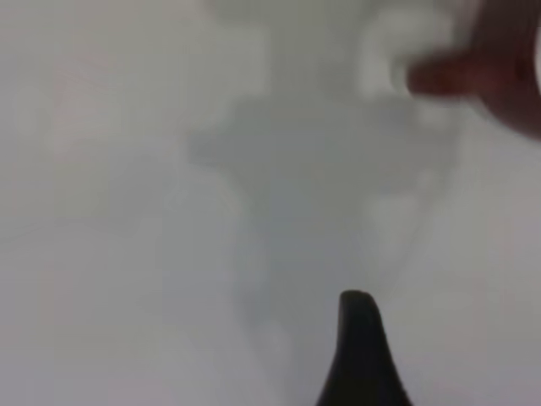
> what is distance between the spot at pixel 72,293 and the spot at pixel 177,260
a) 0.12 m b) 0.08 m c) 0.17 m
b)
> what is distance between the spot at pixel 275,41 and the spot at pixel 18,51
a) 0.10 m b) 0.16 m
b)
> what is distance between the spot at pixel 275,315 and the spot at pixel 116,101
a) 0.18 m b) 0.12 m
a)
